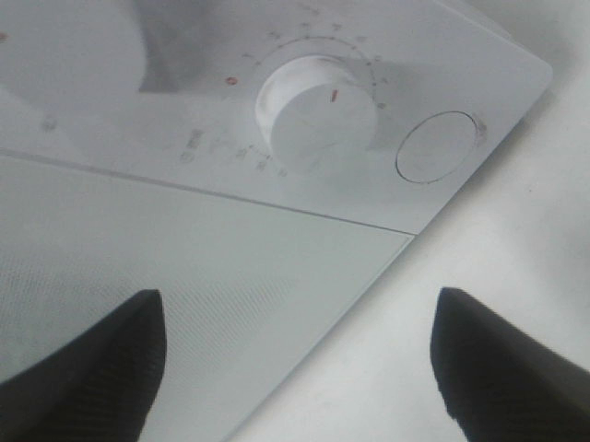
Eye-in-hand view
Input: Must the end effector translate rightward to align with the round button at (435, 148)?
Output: Yes.
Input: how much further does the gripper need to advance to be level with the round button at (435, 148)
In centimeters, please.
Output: About 7.9 cm.
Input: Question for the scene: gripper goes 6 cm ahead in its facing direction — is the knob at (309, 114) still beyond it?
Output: No.
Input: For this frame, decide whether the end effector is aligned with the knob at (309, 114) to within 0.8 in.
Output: No.
